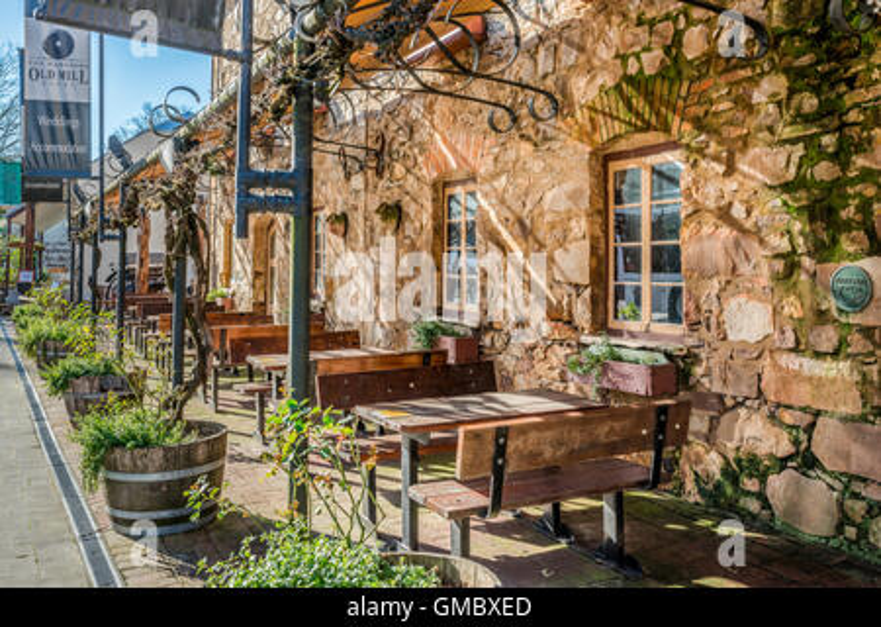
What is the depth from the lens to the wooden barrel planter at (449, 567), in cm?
205.3
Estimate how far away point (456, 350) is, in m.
6.105
